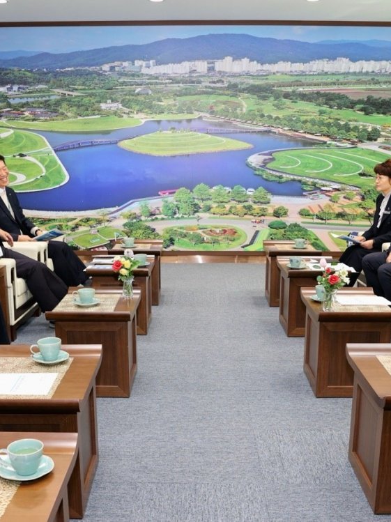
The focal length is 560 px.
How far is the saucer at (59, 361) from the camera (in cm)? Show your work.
Opposite edges: (32, 359), (70, 356)
True size ≈ 15.5 cm
Apparent size = √((70 - 32)² + (359 - 356)²) = 38 px
Distance = focal length · true size / apparent size = 560 · 15.5 / 38 = 228.4 cm
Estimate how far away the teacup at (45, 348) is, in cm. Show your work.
Opposite edges: (30, 349), (61, 349)
True size ≈ 12.6 cm
Apparent size = 61 - 30 = 31 px
Distance = focal length · true size / apparent size = 560 · 12.6 / 31 = 227.6 cm
